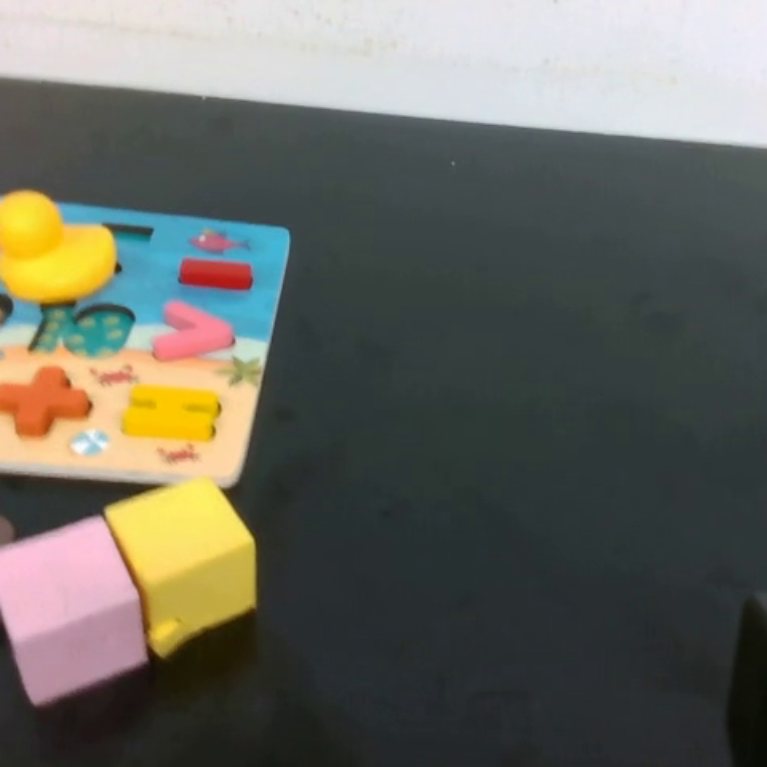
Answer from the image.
the yellow cube at (187, 552) - width	3.6 cm
camera range to the yellow cube at (187, 552)	28.2 cm
the lilac cube at (63, 608) depth estimate	26.4 cm
Euclidean distance the lilac cube at (63, 608) to the yellow cube at (187, 552)	3.6 cm
